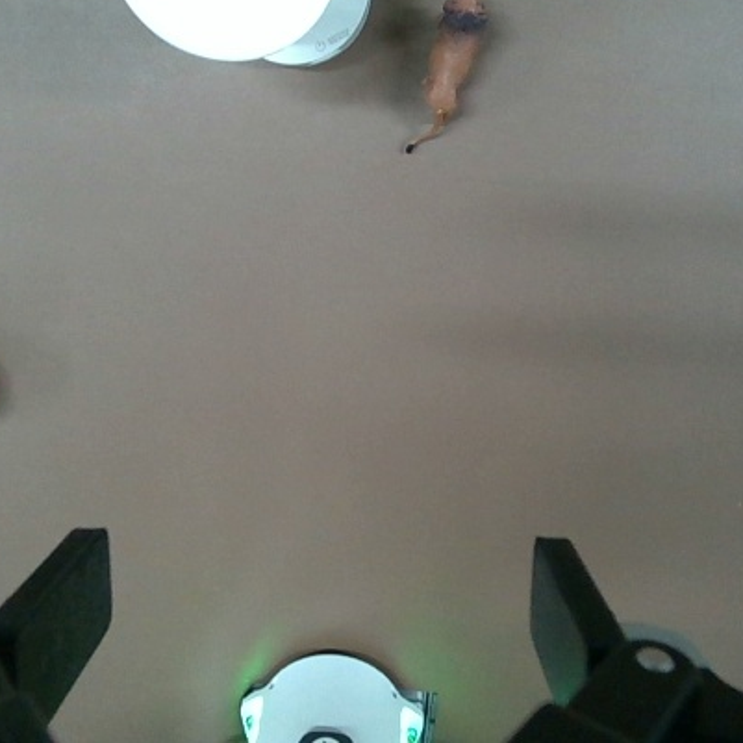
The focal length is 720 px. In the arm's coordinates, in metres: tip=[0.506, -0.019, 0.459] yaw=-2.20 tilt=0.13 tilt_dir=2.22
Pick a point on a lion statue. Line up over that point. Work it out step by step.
Lion statue: at (449, 62)
Going straight down, the gripper lands at: (374, 266)
Error right in the picture ~ 0.059 m
Error up in the picture ~ 0.159 m
Picture right, in the arm's axes = (cos(yaw), sin(yaw)) = (cos(-2.20), sin(-2.20)) = (-0.589, -0.808)
Picture up, in the arm's axes = (-sin(yaw), cos(yaw)) = (0.808, -0.589)
Move = error right * picture right + error up * picture up = 0.059 * (-0.589, -0.808) + 0.159 * (0.808, -0.589) = (0.094, -0.141) m
Goal = tip + move = (0.506, -0.019) + (0.094, -0.141) = (0.600, -0.160) m
Distance to move = sqrt(0.094**2 + (-0.141)**2) = 0.169 m
Lined up already (within 0.02 m)? 0.169 >= 0.02, so no
